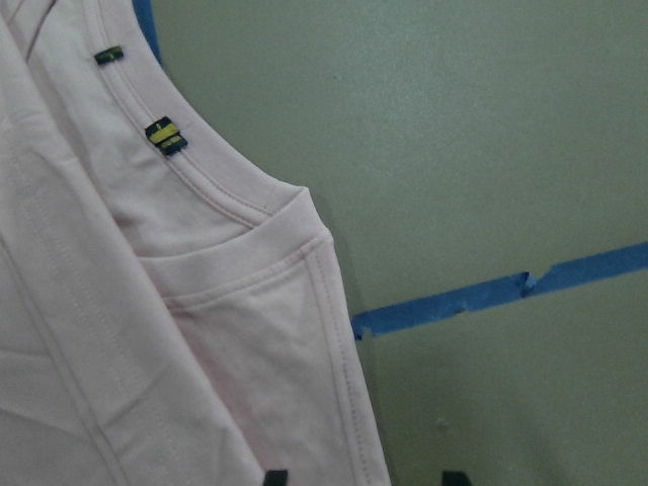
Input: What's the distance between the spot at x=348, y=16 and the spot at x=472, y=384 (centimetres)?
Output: That's roughly 16.6cm.
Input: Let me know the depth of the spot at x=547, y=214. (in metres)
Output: 0.187m from the camera.
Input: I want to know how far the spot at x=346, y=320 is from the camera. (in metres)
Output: The camera is 0.180m from the spot at x=346, y=320.
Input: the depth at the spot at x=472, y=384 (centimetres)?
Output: I'd estimate 17.3cm.
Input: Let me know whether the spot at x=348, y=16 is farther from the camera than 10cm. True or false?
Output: true
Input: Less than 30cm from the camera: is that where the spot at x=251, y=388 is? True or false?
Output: true
